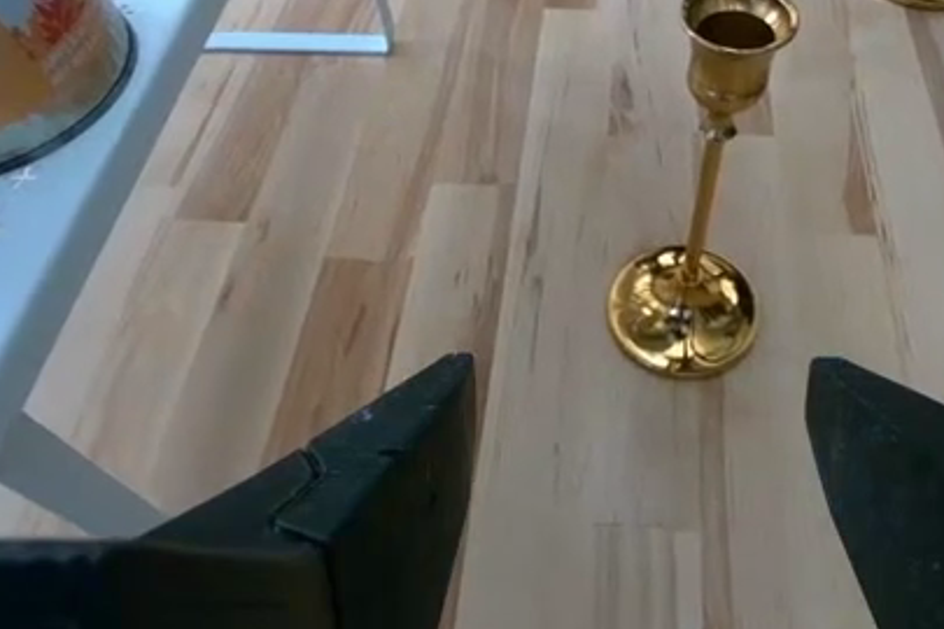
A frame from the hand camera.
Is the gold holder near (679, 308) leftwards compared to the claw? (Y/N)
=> N
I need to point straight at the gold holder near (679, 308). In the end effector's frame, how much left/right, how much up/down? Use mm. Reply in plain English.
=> The sideways and vertical offset from the gripper's axis to the gold holder near (679, 308) is 34 millimeters to the right and 70 millimeters down.
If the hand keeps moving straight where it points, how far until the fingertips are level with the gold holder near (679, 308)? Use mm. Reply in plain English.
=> Projected onto the approach axis, the distance from the fingertips to the gold holder near (679, 308) comes to 204 millimeters.
